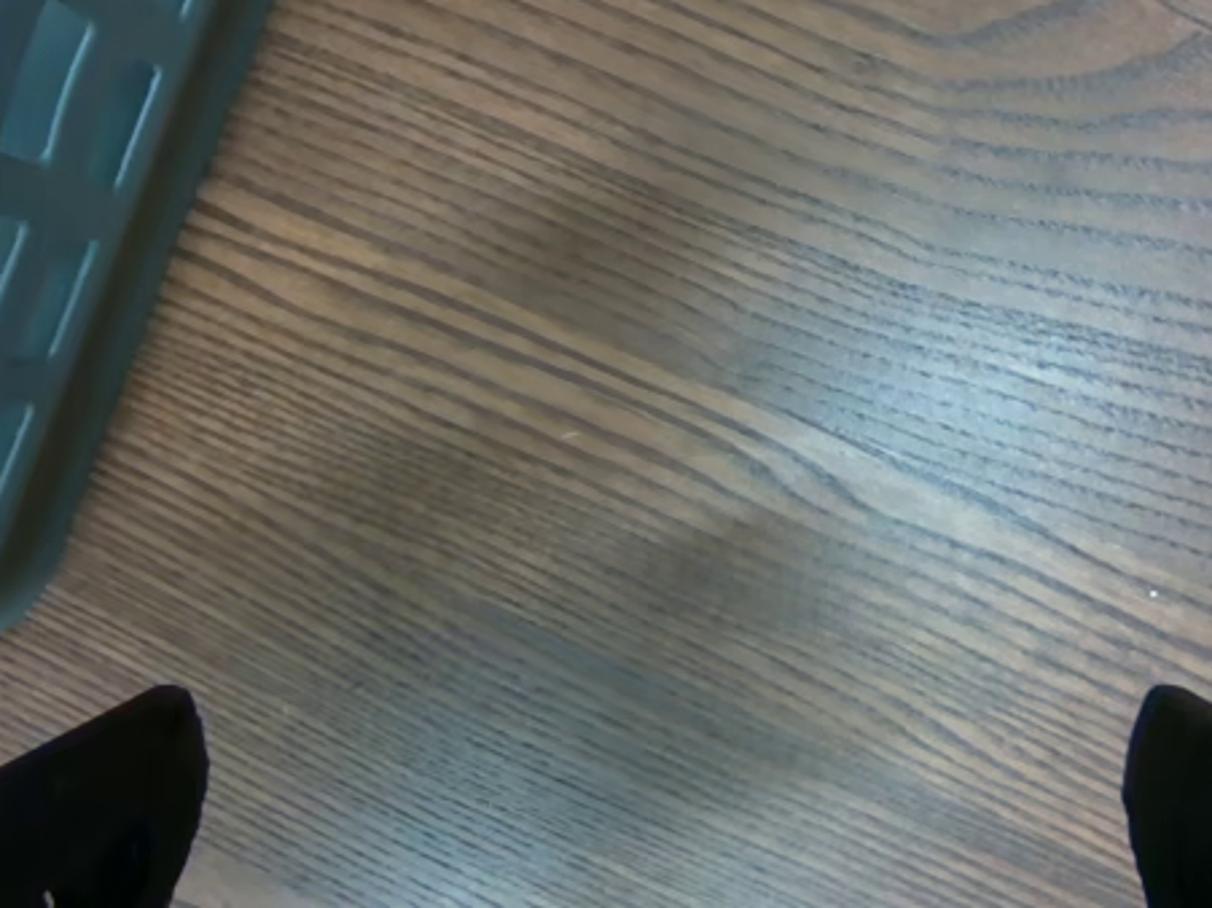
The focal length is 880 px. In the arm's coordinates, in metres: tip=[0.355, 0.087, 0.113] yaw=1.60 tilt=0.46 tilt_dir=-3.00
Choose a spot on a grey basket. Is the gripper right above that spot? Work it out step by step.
Grey basket: pixel (17, 65)
Going straight down, the gripper lands at: (676, 564)
Gap right in the picture ~ -0.103 m
Gap up in the picture ~ 0.091 m
Picture right, in the arm's axes = (cos(yaw), sin(yaw)) = (cos(1.60), sin(1.60)) = (-0.029, 1.000)
Picture up, in the arm's axes = (-sin(yaw), cos(yaw)) = (-1.000, -0.029)
Move = gap right * picture right + gap up * picture up = -0.103 * (-0.029, 1.000) + 0.091 * (-1.000, -0.029) = (-0.088, -0.106) m
Target = tip + move = (0.355, 0.087) + (-0.088, -0.106) = (0.267, -0.019) m
Distance to move = sqrt((-0.088)**2 + (-0.106)**2) = 0.138 m
Lined up (within 0.02 m)? 0.138 >= 0.02, so no
